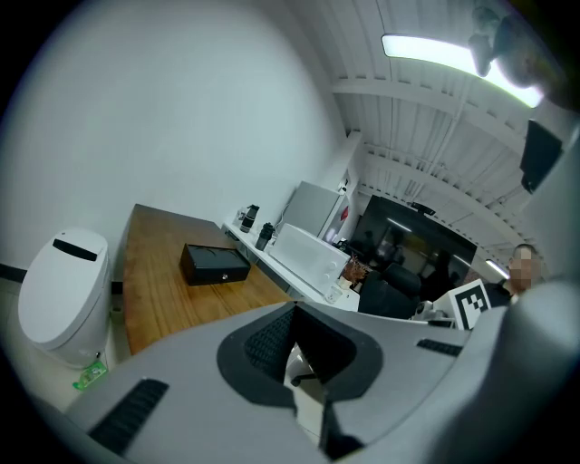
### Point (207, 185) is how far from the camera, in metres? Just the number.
0.873

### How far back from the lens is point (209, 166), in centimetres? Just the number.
81.6

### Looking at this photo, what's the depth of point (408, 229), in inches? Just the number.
43.2

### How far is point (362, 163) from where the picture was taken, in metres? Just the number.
2.460

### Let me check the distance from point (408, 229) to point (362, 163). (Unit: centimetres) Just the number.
198.5

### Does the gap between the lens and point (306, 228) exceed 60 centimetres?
Yep.

